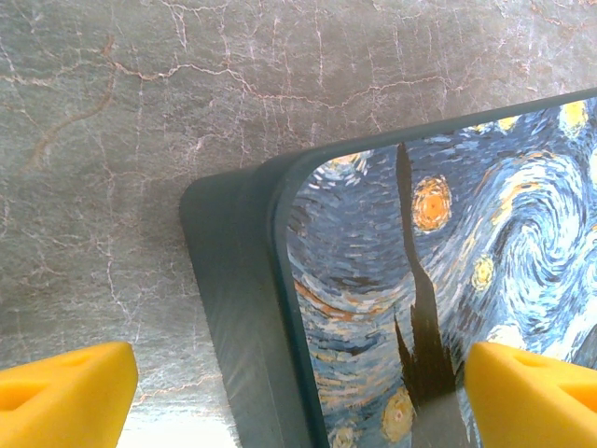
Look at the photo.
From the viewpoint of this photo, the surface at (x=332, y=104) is 15.6 centimeters away.
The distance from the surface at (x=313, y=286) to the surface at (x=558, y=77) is 27.8 centimeters.
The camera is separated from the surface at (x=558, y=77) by 25.1 centimeters.
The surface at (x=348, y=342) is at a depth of 7.4 centimeters.
